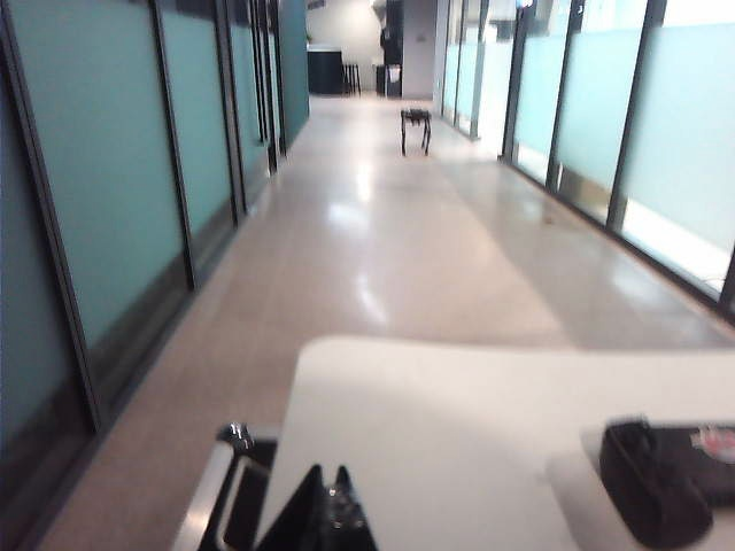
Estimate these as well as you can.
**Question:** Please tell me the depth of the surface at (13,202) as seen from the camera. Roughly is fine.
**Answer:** 1.1 m

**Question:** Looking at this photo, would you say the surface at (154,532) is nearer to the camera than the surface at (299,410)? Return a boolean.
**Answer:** false

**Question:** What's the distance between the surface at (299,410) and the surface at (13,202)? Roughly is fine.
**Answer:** 1.0 m

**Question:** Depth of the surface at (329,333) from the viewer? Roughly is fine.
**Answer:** 2.1 m

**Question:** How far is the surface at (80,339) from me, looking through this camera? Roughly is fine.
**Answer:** 1.4 m

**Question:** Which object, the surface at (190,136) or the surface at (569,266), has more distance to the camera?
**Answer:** the surface at (569,266)

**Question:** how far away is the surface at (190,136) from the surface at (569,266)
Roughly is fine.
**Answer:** 2.0 m

